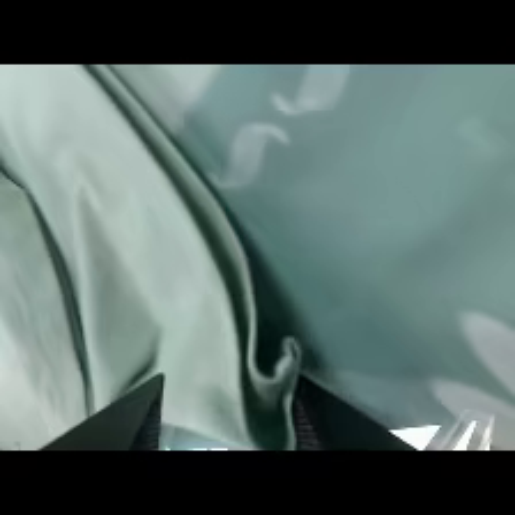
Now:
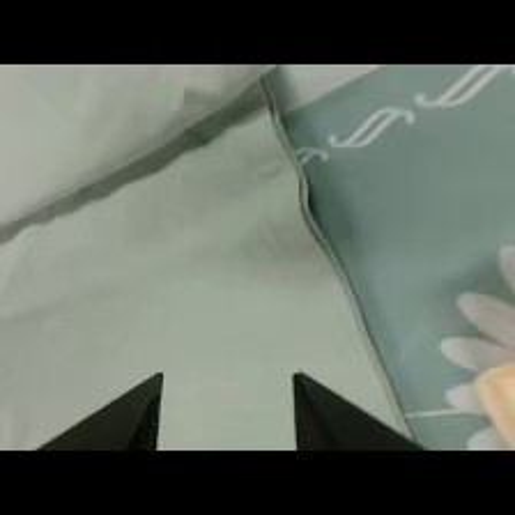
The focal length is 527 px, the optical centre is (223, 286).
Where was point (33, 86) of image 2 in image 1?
out of view
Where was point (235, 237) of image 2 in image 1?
[169, 296]
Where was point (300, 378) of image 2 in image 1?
on the gripper
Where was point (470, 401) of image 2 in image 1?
out of view
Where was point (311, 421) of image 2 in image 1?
on the gripper
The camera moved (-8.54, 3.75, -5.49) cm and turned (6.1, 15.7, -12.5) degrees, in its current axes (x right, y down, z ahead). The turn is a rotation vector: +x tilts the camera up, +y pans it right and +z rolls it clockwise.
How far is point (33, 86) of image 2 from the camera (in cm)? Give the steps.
Match in image 1: out of view, so can't triangulate
Depth ≈ 29.0 cm
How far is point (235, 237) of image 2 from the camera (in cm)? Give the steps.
Match in image 1: (169, 296)
Lens distortion: small
Corrected for the turn = (169, 296) rotated by (-6.1, -15.7, 12.5) degrees = (8, 326)
Disparity in x = 8 - 235 = -227 px
Pixels from centre = 8 - 223 = -215 px
Depth = (focal length · move right - pixels from centre · move ahead) / disparity = (527 · (-8.54) - (-215) · (-5.49)) / (-227) = (-4500.58 - 1180.35) / (-227) = -5680.93 / (-227) = 25.0 cm
